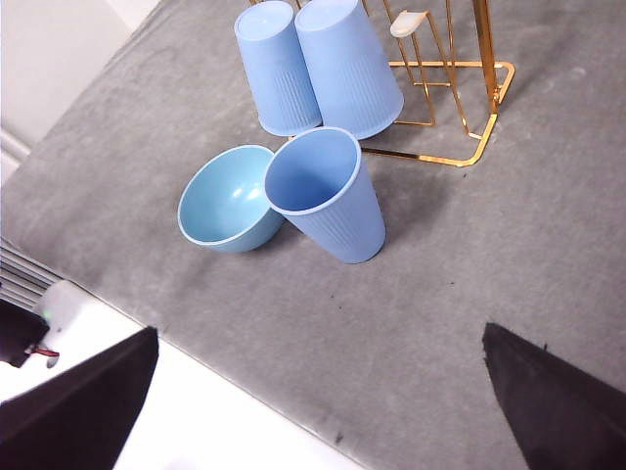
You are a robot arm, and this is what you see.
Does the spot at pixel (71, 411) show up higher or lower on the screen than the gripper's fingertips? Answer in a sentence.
In the photo, the spot at pixel (71, 411) appears lower than the gripper's fingertips.
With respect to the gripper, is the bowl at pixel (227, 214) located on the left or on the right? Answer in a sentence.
It's left for the bowl at pixel (227, 214).
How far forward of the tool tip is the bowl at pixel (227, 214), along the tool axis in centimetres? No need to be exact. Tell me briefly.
Around 36 centimetres to go.
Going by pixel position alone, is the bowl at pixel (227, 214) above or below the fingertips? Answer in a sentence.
In the image, the bowl at pixel (227, 214) is above the fingertips.
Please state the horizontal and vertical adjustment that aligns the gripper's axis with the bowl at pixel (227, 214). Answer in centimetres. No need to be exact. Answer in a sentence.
It's 10 centimetres to the left and 8 centimetres down.
